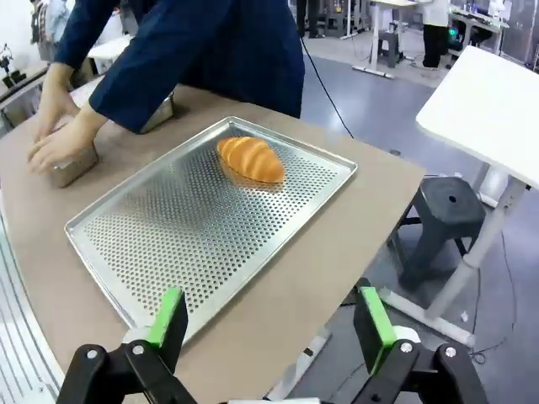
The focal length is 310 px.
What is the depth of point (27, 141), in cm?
71.3
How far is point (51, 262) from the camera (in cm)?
39.4
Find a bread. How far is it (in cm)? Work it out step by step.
Pixel: (249, 156)
Opposite edges: (247, 177), (255, 138)
Size in the image = sqrt((255 - 247)^2 + (177 - 138)^2) = 40 px
Real size ≈ 6.6 cm
Distance = focal length * real size / size in the image = 310 * 6.6 / 40 = 51.1 cm
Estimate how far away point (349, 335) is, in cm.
110.7
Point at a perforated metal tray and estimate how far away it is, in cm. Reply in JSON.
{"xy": [189, 225], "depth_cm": 43.1}
